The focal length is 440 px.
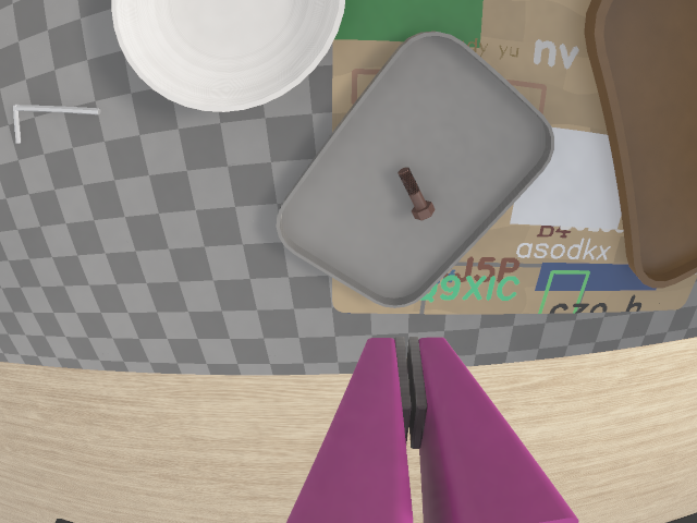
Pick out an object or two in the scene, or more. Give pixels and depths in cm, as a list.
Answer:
- bolt (416, 195): 26.4 cm
- hex key (47, 109): 24.0 cm
- tray (448, 156): 26.1 cm

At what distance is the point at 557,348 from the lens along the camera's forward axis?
349 millimetres

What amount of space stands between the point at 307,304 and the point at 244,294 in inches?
1.89

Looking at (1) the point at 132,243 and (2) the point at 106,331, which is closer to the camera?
(1) the point at 132,243

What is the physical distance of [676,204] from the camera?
0.270 m

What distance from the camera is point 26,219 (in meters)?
0.289

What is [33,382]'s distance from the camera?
5.174 feet

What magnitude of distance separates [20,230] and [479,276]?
0.372m

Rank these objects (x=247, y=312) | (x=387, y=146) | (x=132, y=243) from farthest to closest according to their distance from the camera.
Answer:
(x=247, y=312)
(x=132, y=243)
(x=387, y=146)

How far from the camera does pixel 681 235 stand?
28.4 centimetres

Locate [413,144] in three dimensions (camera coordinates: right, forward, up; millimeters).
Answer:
(39, 257, 71)

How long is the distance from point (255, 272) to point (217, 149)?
0.094 metres

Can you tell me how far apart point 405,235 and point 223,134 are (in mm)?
135

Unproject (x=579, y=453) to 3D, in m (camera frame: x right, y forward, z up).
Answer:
(1.110, 1.764, -0.923)

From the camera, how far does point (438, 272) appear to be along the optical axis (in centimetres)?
30.1

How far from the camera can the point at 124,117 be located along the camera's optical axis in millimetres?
250

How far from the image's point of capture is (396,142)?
0.257 m
